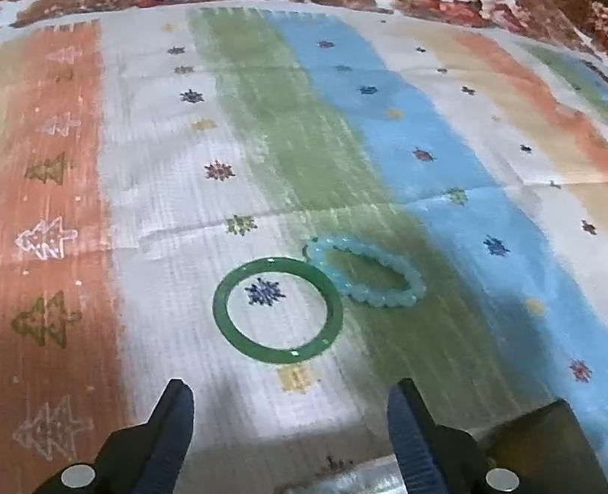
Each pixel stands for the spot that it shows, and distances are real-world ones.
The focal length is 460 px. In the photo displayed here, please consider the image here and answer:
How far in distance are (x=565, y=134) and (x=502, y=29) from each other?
43.1 centimetres

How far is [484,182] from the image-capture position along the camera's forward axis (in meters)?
0.406

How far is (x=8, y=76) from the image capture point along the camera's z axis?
0.406 m

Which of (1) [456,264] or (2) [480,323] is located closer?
(2) [480,323]

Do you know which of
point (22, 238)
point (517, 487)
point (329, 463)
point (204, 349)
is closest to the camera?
point (517, 487)

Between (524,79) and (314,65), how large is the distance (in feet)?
1.197

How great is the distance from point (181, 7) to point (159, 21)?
0.061 m

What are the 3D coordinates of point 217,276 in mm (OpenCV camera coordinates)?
(-53, 18, 281)

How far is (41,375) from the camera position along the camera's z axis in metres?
0.209

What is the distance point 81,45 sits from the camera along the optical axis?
18.28 inches

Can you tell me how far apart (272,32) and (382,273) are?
1.297ft

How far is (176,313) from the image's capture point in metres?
0.257

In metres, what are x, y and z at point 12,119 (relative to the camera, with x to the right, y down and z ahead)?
(-0.270, -0.124, 0.354)

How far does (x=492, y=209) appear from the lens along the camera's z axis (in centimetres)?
38.1

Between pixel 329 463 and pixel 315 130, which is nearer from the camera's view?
pixel 329 463

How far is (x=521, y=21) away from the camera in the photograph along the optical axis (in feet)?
2.924

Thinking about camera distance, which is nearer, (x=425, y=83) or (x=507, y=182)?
(x=507, y=182)

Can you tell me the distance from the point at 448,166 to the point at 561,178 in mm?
154

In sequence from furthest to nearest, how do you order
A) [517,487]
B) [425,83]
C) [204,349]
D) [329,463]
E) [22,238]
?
[425,83] → [22,238] → [204,349] → [329,463] → [517,487]

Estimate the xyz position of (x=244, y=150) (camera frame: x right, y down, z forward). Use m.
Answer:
(-0.049, -0.081, 0.373)

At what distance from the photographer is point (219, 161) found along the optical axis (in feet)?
1.174

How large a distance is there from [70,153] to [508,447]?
366 millimetres

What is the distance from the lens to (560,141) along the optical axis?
0.513 m
